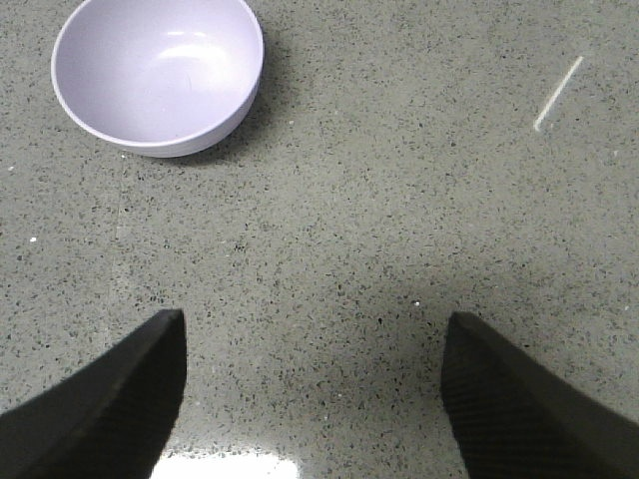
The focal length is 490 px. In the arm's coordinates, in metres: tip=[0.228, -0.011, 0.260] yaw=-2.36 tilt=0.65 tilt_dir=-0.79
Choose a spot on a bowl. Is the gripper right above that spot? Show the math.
Bowl: at (156, 75)
Spot straight below the gripper: (310, 358)
Error right in the image ~ -0.118 m
Error up in the image ~ 0.203 m
Image right, in the arm's axes = (cos(yaw), sin(yaw)) = (cos(-2.36), sin(-2.36)) = (-0.710, -0.704)
Image up, in the arm's axes = (-sin(yaw), cos(yaw)) = (0.704, -0.710)
Move = error right * image right + error up * image up = -0.118 * (-0.710, -0.704) + 0.203 * (0.704, -0.710) = (0.227, -0.061) m
Goal = tip + move = (0.228, -0.011) + (0.227, -0.061) = (0.455, -0.072) m
Length of the move = sqrt(0.227**2 + (-0.061)**2) = 0.235 m
Lined up (within 0.02 m)? 0.235 >= 0.02, so no
